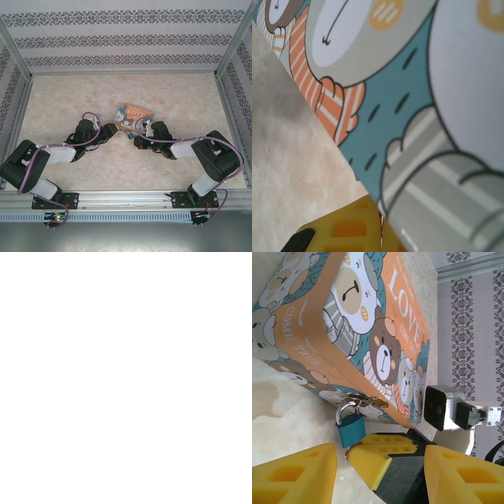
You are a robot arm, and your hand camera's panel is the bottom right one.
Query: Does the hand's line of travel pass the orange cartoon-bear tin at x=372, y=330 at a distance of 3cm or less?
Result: No.
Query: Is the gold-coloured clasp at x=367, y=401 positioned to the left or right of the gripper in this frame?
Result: left
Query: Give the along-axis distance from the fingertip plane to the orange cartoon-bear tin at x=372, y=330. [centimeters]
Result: 6.5
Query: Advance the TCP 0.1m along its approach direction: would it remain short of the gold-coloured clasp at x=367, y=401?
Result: No.
